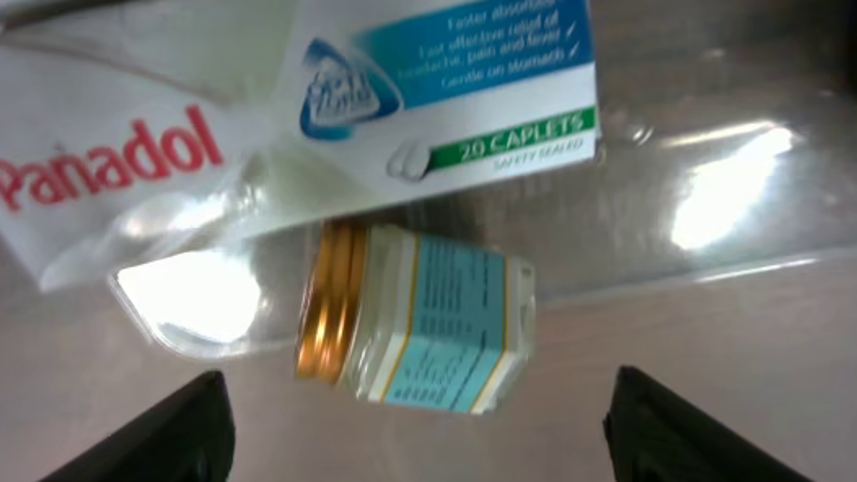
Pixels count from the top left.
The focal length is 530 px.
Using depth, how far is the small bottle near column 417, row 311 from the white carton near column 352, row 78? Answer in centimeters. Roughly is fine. 5
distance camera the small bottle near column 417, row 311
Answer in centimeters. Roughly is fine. 11
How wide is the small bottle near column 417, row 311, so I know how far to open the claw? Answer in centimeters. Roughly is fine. 5
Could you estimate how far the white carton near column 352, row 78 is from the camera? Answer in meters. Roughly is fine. 0.09
